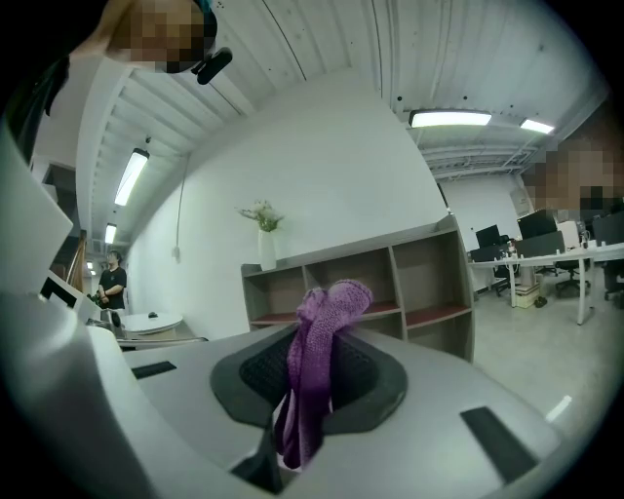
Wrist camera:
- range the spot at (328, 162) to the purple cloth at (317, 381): 83.1 centimetres
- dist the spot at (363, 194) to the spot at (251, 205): 63.2 centimetres
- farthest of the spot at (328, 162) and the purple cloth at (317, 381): the spot at (328, 162)
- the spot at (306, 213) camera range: 70.3 centimetres
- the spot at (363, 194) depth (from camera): 62.8 centimetres
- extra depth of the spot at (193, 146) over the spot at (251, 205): 42.4 centimetres
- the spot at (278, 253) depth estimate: 72.8 centimetres
